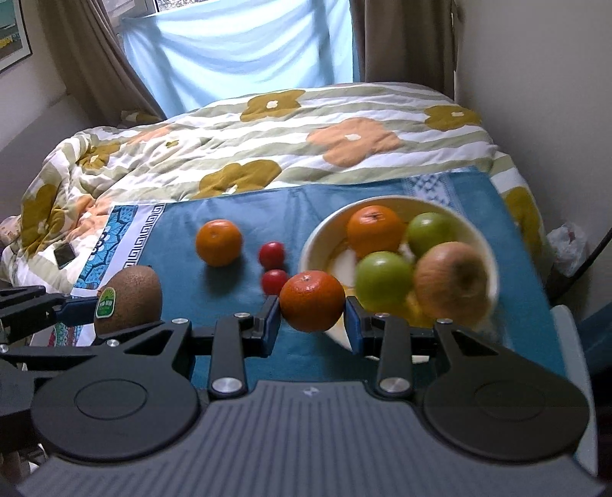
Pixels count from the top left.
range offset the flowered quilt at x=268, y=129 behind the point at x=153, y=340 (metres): 0.902
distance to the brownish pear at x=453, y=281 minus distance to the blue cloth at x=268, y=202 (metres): -0.203
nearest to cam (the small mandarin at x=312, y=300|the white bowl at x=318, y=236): small mandarin
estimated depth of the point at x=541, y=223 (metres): 0.535
